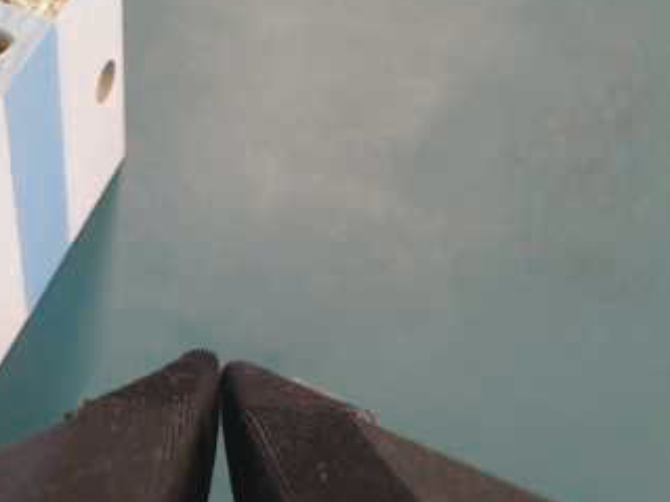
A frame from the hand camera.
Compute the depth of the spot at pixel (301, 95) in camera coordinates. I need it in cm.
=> Roughly 22.9 cm
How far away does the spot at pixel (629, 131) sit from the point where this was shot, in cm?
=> Roughly 23.5 cm
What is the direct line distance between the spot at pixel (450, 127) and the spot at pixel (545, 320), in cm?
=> Roughly 4.3 cm
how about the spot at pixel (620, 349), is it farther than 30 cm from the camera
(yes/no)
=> No
